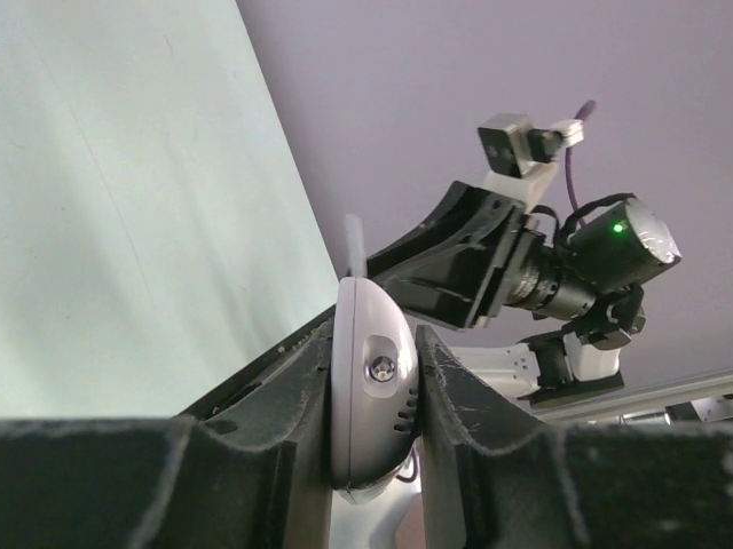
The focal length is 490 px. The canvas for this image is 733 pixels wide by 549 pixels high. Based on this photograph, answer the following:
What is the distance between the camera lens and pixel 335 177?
87.0cm

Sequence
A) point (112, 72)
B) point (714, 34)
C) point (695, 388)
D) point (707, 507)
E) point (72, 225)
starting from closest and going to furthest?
point (707, 507)
point (72, 225)
point (112, 72)
point (714, 34)
point (695, 388)

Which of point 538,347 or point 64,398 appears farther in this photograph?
point 538,347

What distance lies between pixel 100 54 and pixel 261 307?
12.39 inches

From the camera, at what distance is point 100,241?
41.9 centimetres

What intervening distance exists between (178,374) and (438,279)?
10.42 inches

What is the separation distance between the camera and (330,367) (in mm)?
111

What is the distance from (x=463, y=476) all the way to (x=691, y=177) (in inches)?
32.35

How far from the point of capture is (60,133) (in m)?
0.41

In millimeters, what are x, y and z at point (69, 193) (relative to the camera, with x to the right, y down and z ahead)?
(-240, -65, 405)

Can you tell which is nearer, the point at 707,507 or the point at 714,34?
the point at 707,507

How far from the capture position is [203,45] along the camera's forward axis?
0.67m

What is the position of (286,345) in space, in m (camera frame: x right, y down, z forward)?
(-0.102, 0.093, 0.641)

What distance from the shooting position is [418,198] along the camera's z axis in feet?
2.74

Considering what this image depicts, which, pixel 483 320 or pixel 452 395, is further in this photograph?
pixel 483 320

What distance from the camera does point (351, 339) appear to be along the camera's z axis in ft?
0.34

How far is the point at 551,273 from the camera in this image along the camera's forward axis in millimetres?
382

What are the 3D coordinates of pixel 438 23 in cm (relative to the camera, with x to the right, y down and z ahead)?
(11.3, -39.6, 76.9)

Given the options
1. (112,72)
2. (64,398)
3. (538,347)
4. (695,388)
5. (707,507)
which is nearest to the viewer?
(707,507)

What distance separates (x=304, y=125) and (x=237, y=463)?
2.857 feet

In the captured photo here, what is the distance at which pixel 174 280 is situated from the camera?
488mm

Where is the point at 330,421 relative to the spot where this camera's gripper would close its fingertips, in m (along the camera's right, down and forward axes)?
(-0.012, 0.011, -0.048)

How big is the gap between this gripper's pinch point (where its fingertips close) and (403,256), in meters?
0.22

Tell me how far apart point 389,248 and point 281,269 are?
0.36m

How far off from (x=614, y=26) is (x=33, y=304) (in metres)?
0.79

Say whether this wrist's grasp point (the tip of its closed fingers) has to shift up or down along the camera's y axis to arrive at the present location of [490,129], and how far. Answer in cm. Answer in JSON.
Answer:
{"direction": "up", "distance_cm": 12.5}

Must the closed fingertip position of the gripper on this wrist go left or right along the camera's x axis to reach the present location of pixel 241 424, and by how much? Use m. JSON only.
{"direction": "left", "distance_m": 0.024}
